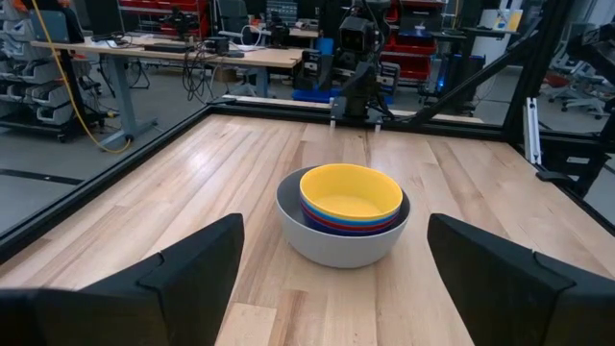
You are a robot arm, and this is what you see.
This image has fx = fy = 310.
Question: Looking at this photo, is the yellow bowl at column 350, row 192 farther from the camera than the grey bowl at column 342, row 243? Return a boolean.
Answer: True

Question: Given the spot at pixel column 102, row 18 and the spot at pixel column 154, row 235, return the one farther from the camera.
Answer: The spot at pixel column 102, row 18

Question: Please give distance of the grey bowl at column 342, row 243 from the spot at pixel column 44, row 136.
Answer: 287.8 cm

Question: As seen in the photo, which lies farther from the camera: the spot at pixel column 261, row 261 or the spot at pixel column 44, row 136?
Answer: The spot at pixel column 44, row 136

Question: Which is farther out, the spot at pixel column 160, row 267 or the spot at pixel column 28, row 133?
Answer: The spot at pixel column 28, row 133

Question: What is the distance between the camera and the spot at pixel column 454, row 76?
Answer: 347.8 cm

